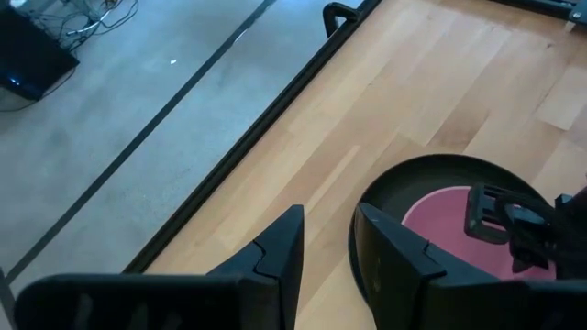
**how far away is the point at 452,153 from the camera in this shot**
0.441 m.

**please estimate depth for the point at 479,26**
0.521 m.

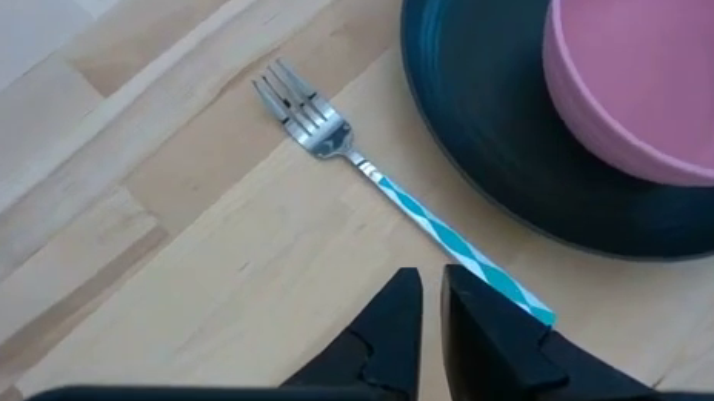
**how far away is the point at 16,115 from the camera in this shot**
0.296 m.

**please estimate depth for the point at 213,139**
0.293 m.

